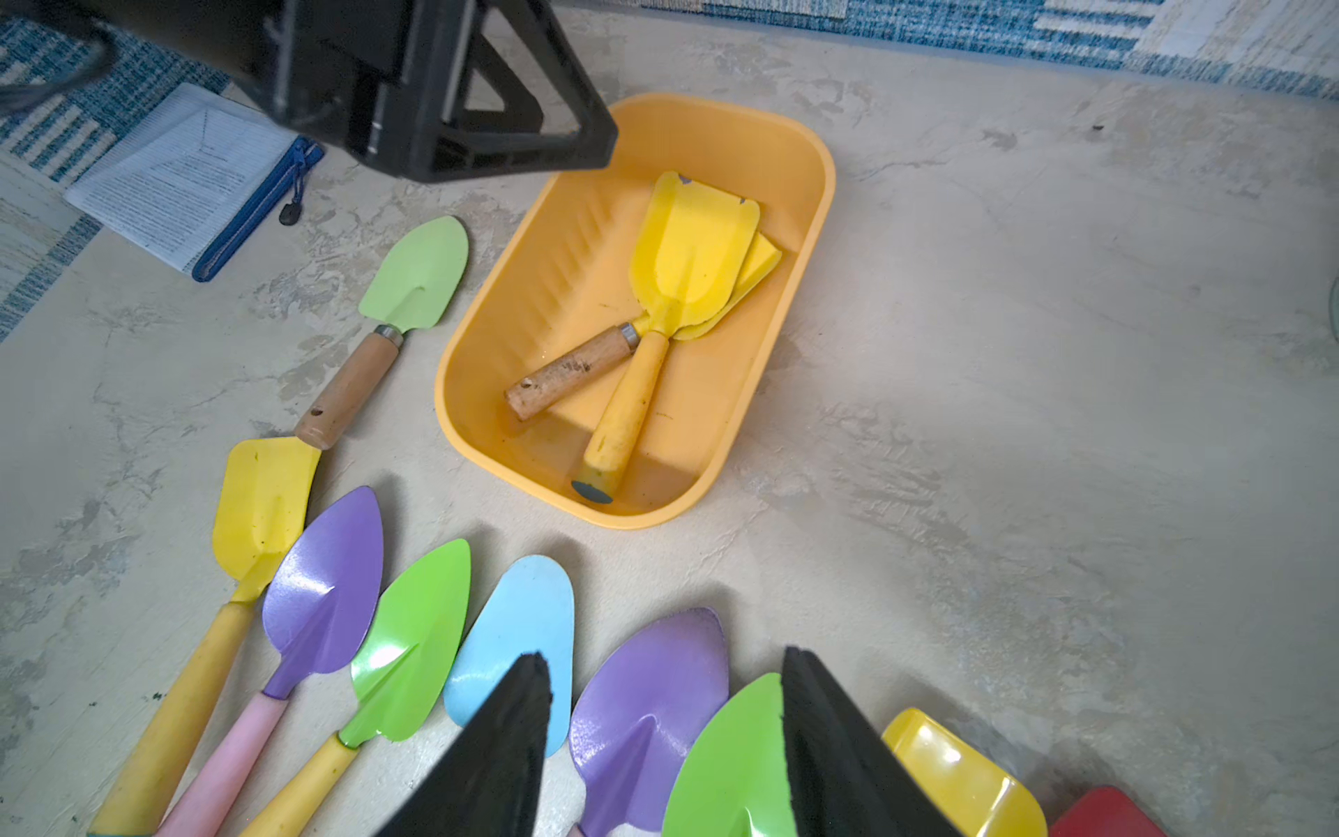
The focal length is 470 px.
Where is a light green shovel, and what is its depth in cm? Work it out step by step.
Position in the image: (406, 298)
Edge pixels: (320, 449), (453, 217)
Apparent size = √((453 − 320)² + (449 − 217)²) = 267 px
Physical size ≈ 19.8 cm
Distance from the camera = focal length × physical size ÷ apparent size = 470 × 19.8 ÷ 267 = 34.9 cm
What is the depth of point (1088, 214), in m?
0.312
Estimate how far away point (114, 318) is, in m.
0.414
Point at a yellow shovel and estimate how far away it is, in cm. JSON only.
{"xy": [699, 224], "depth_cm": 31.3}
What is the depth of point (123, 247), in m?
0.445
